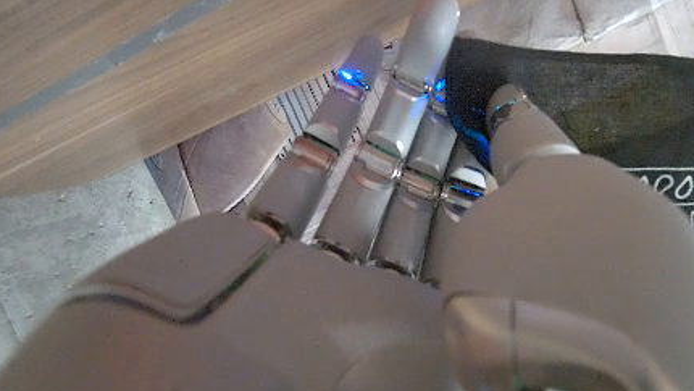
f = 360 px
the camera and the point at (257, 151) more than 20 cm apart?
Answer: yes
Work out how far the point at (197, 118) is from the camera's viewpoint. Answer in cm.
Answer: 49 cm
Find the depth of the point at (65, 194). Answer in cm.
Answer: 59 cm
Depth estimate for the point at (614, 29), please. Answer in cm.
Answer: 38 cm
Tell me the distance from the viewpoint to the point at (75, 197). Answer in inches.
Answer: 24 in
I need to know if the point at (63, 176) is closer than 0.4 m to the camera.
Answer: no
